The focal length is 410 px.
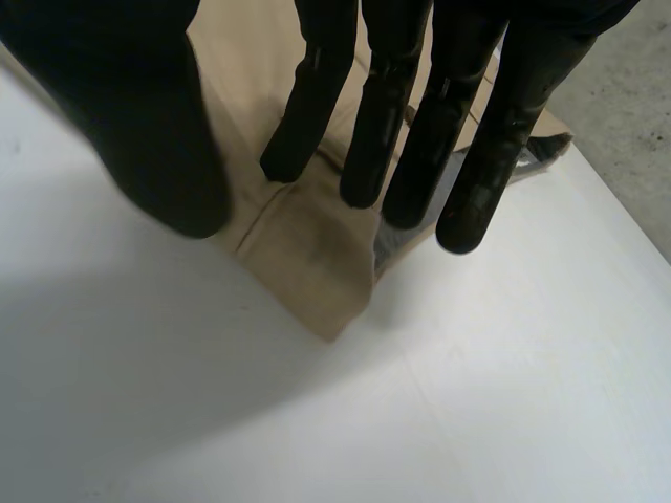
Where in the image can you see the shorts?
[304, 252]

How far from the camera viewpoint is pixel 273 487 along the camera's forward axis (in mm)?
209

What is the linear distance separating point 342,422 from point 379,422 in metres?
0.024

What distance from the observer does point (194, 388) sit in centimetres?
21.6

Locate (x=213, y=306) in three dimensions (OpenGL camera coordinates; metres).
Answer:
(-0.069, -0.034, -0.240)

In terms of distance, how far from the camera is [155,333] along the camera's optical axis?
0.725ft

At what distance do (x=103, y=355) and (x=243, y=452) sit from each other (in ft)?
0.284

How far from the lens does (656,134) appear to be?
0.516 metres

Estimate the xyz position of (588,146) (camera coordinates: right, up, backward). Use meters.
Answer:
(0.358, 0.142, -0.570)

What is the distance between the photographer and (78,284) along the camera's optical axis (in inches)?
8.54

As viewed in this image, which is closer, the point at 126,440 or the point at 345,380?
the point at 126,440

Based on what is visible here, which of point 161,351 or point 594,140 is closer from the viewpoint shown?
point 161,351

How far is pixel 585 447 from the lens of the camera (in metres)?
0.306

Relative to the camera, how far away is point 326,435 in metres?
0.232

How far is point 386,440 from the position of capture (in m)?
0.245

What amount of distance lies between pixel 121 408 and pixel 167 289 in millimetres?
65

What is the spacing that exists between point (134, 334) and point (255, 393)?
7.1 centimetres

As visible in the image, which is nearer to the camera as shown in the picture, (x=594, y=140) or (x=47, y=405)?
(x=47, y=405)
